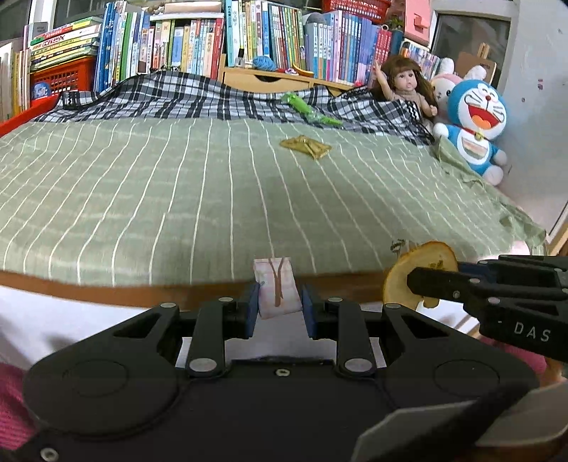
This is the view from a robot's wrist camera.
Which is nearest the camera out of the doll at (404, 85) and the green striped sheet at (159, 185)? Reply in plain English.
The green striped sheet is closer to the camera.
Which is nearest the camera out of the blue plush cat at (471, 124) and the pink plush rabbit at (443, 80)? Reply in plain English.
The blue plush cat is closer to the camera.
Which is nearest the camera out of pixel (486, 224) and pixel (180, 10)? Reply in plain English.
Pixel (486, 224) is closer to the camera.
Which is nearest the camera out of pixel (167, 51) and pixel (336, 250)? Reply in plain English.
Pixel (336, 250) is closer to the camera.
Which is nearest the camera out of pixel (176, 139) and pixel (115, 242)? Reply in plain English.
Pixel (115, 242) is closer to the camera.
